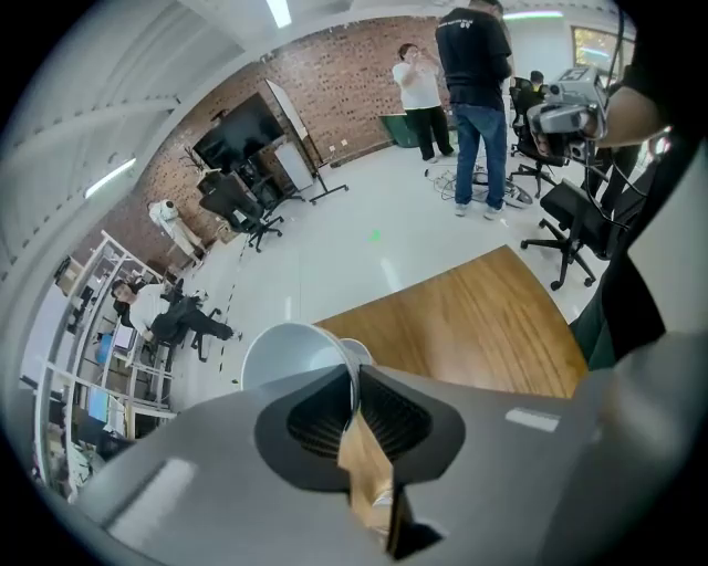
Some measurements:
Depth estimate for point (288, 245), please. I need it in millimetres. 1865
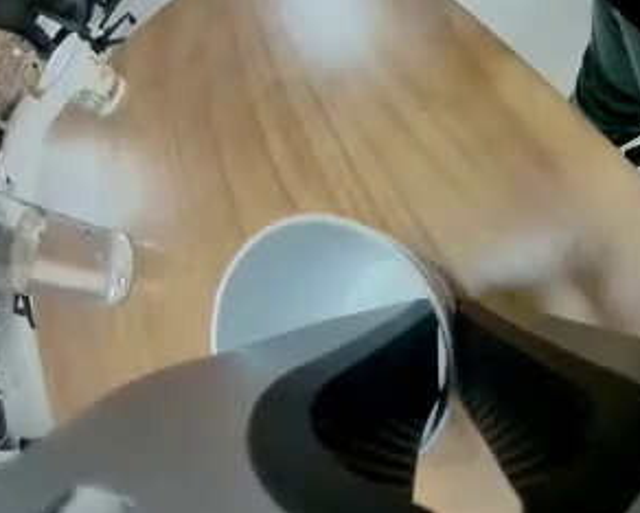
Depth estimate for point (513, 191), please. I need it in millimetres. 153
